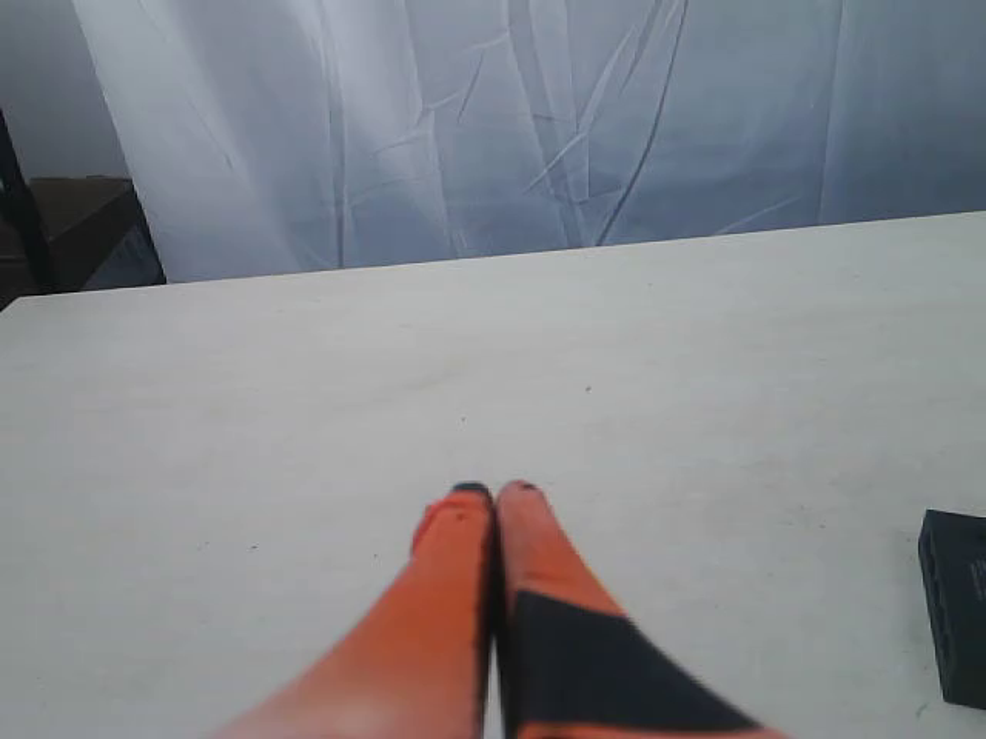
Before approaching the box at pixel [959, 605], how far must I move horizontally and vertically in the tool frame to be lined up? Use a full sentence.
In the end effector's frame, pointing the fingers straight at the box at pixel [959, 605] calls for a shift of 182 millimetres to the right and 133 millimetres down.
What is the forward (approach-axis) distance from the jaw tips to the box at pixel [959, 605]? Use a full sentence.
In the pointing direction, the distance still to close between the jaws and the box at pixel [959, 605] is 144 millimetres.
